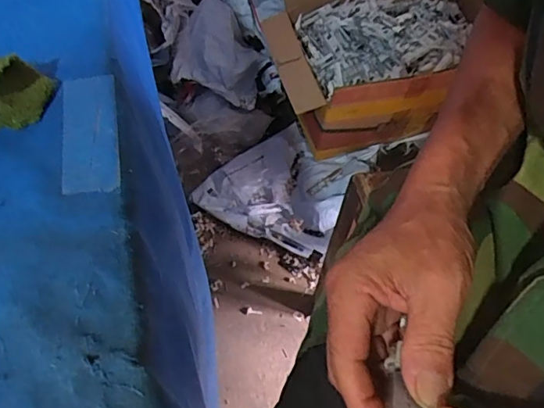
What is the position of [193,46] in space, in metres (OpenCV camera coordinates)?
(-0.167, -0.333, 0.992)

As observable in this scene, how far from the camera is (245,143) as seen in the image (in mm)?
1128

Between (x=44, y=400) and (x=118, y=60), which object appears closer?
(x=44, y=400)

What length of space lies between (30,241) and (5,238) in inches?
0.70

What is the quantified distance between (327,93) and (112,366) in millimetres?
807

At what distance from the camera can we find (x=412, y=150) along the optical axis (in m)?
1.111

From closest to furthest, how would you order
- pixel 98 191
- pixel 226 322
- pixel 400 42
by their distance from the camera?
1. pixel 98 191
2. pixel 226 322
3. pixel 400 42

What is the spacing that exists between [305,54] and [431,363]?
83.1cm

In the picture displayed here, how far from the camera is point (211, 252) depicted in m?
0.986

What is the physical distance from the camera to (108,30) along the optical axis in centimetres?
42.1

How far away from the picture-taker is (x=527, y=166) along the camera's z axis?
30.5 cm

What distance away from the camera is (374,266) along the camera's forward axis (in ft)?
0.896

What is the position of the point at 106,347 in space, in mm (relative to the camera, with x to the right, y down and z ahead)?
(-96, 83, 268)

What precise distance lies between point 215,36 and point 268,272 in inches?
20.29

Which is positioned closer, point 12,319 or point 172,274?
point 12,319

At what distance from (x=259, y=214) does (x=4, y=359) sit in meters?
0.760

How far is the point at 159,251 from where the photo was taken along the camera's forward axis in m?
0.357

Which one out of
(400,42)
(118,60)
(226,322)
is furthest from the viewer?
(400,42)

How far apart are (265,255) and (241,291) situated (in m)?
0.093

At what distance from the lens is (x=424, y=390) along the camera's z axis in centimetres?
24.9

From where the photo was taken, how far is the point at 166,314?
1.101 ft

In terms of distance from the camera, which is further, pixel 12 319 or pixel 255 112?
pixel 255 112

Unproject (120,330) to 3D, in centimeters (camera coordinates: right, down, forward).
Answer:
(-9.0, 7.5, 27.5)
